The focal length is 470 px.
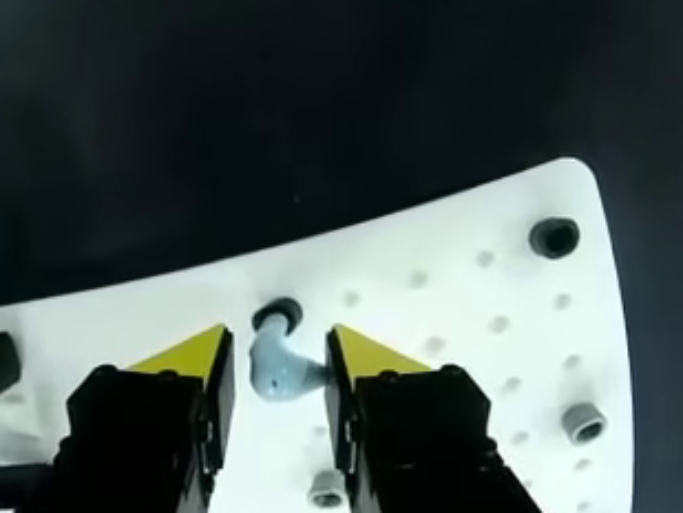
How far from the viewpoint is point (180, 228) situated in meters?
0.148

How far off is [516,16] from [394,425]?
124 millimetres

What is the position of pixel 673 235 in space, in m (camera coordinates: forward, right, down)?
(0.129, 0.111, -0.001)

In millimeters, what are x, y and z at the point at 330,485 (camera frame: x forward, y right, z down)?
(134, -2, 72)

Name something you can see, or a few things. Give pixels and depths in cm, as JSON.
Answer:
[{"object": "grey earbud", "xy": [275, 363], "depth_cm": 10.1}]

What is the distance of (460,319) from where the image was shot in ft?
0.441

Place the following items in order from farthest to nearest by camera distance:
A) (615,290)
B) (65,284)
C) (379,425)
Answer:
(65,284), (615,290), (379,425)

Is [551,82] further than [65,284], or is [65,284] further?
[65,284]

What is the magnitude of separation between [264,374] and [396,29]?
0.352 feet

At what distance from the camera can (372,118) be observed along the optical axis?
137 millimetres

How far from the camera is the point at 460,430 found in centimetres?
7.5

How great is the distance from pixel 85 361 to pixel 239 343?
6.3 cm

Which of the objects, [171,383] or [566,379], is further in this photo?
[566,379]

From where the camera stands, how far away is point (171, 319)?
0.145 m

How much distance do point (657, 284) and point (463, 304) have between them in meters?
0.070

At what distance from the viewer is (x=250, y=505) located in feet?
0.489

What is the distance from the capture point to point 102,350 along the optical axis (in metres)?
0.150

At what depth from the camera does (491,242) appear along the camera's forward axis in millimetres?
131
